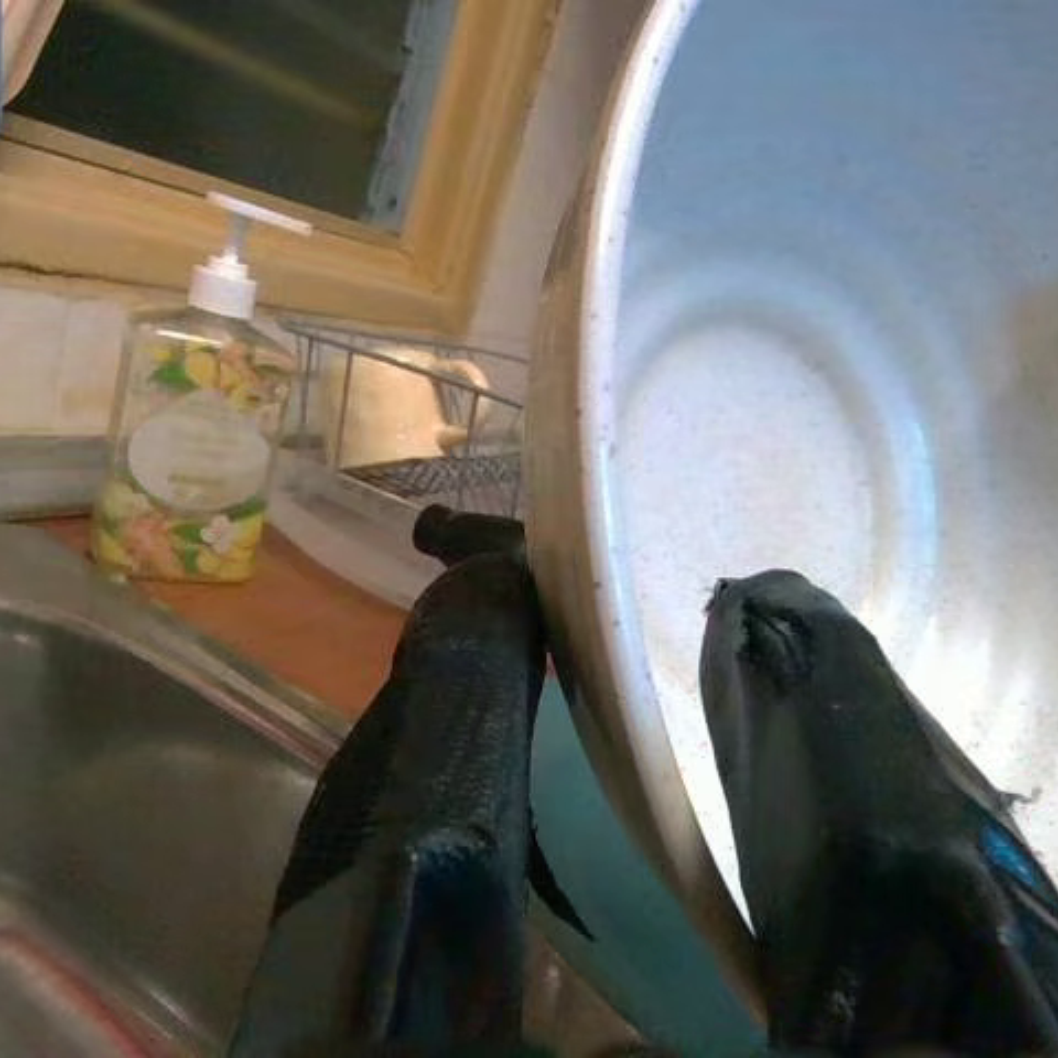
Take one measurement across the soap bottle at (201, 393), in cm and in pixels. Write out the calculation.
Physical size ≈ 17.9 cm
Opposite edges: (165, 578), (240, 202)
Size in the image = √((240 − 165)² + (578 − 202)²) = 383 px
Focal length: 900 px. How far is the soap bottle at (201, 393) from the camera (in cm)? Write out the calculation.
Depth = focal length × physical size / size in the image = 900 × 17.9 / 383 = 42.1 cm
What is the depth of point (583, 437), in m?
0.071
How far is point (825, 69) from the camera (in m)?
0.129
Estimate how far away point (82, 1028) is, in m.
0.358
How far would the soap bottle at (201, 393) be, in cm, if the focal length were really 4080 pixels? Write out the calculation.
Depth = focal length × physical size / size in the image = 4080 × 17.9 / 383 = 190.7 cm
